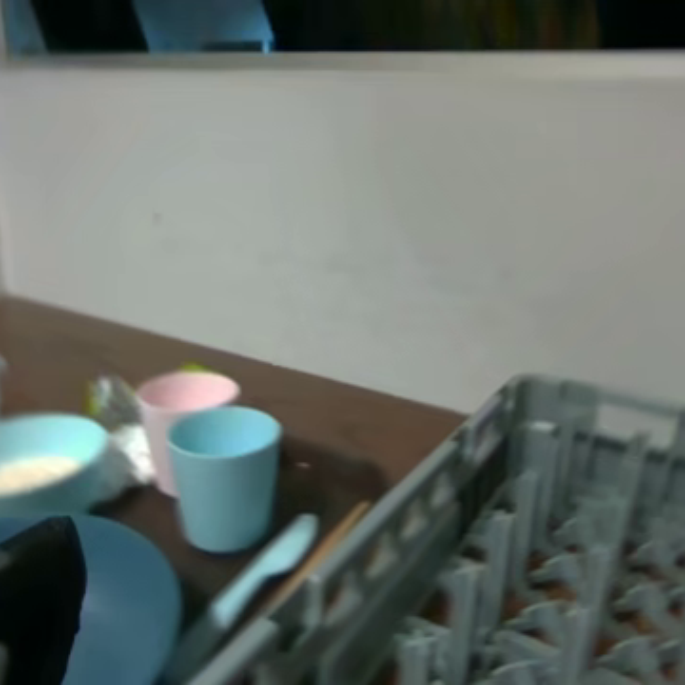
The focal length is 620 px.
Does the robot need to move its hand up or down, as its camera sees things, to point at the dark-blue plate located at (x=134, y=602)? Down.
How close are the fingertips to the pink cup, distance-wise in meters? 0.445 meters.
Where does the dark-blue plate sit laterally compared with the fingertips in meters? 0.145 meters left.
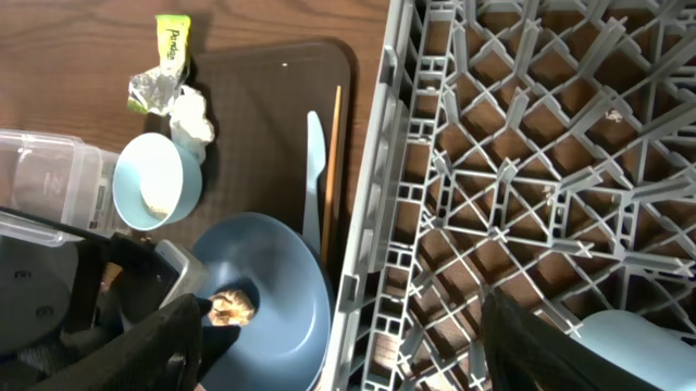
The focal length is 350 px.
How close are the fingertips to the grey rack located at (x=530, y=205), distance-wise in meters? 0.279 meters.
